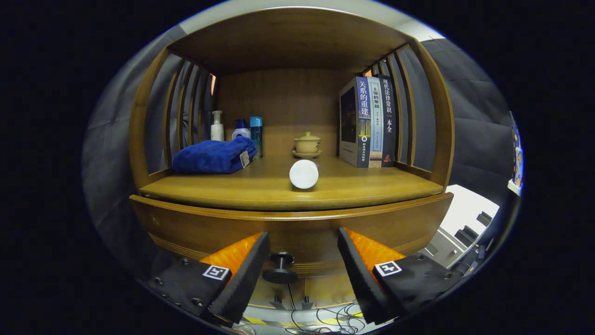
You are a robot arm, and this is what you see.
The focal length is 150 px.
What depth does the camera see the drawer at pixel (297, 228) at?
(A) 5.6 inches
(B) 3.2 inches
(A) 5.6 inches
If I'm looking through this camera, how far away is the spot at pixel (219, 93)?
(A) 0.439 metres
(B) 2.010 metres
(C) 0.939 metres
(A) 0.439 metres
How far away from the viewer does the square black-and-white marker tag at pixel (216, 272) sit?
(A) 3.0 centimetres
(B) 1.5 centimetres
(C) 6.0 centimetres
(C) 6.0 centimetres
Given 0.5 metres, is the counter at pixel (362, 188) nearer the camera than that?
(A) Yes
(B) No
(A) Yes
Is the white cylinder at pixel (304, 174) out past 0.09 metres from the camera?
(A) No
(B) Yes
(B) Yes
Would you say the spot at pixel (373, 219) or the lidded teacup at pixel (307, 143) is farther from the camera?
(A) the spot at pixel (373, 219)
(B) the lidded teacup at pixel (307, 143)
(B) the lidded teacup at pixel (307, 143)
